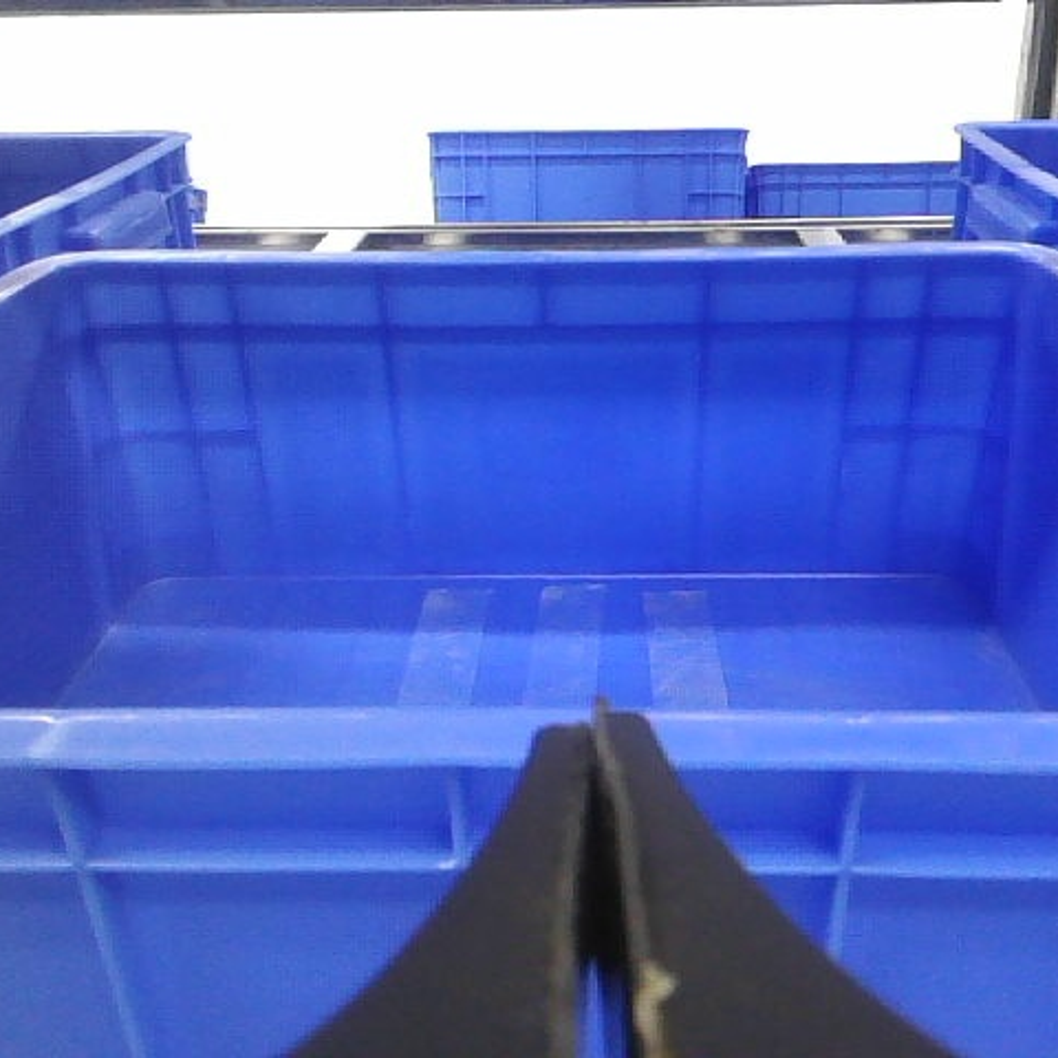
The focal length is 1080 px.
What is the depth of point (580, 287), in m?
0.443
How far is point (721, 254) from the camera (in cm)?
43.8
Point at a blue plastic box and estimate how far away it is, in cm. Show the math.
Pixel: (646, 175)
Edge pixels: (433, 178), (744, 173)
Span in the image = sqrt((744 - 433)^2 + (178 - 173)^2) = 311 px
Actual span ≈ 36.9 cm
Depth = focal length * actual span / span in the image = 1080 * 36.9 / 311 = 128.1 cm
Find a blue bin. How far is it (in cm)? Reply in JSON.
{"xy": [840, 188], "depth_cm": 149.6}
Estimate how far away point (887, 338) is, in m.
0.448
